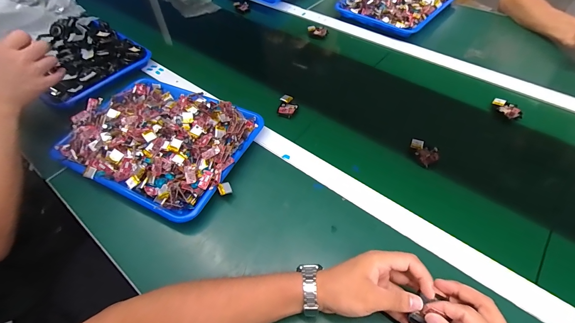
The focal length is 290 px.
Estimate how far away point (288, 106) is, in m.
0.59
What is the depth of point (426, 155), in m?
0.51
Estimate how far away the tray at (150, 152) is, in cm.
54.3
